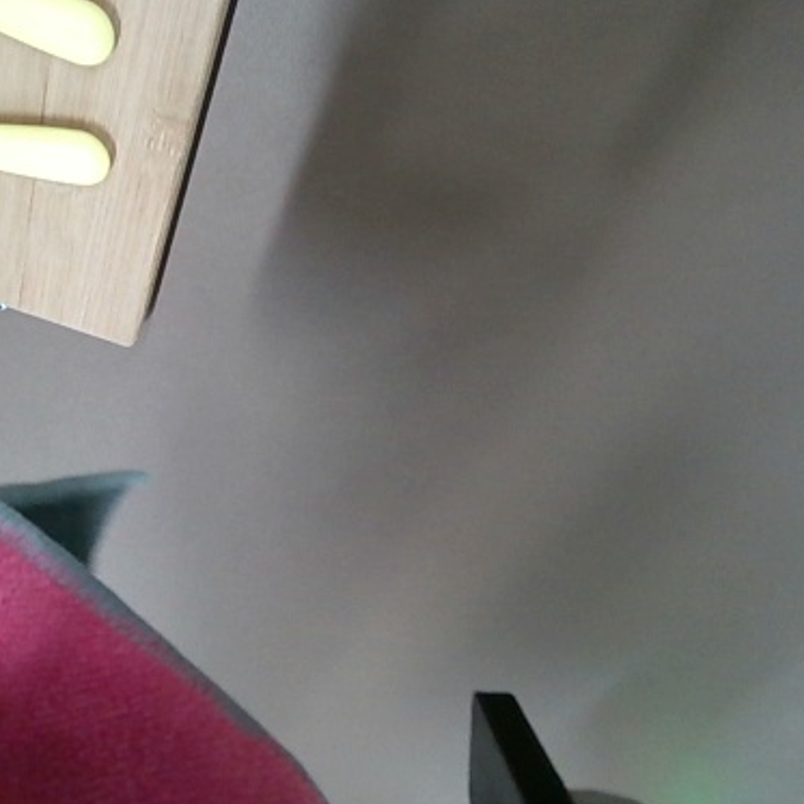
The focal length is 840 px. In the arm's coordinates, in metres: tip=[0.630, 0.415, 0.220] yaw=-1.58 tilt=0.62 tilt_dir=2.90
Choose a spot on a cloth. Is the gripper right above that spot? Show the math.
Cloth: pixel (134, 789)
Where the gripper would land: (342, 191)
Gap right in the picture ≈ -0.012 m
Gap up in the picture ≈ 0.010 m (measured in the arm's xy plane; from this camera angle, the point appears below the landing spot)
Picture right, in the arm's axes = (cos(yaw), sin(yaw)) = (cos(-1.58), sin(-1.58)) = (-0.009, -1.000)
Picture up, in the arm's axes = (-sin(yaw), cos(yaw)) = (1.000, -0.009)
Move = gap right × picture right + gap up × picture up = -0.012 × (-0.009, -1.000) + 0.010 × (1.000, -0.009) = (0.010, 0.012) m
Target = tip + move = (0.630, 0.415) + (0.010, 0.012) = (0.640, 0.427) m
Distance to move = √(0.010² + 0.012²) = 0.016 m
Lined up (within 0.02 m)? 0.016 < 0.02, so yes
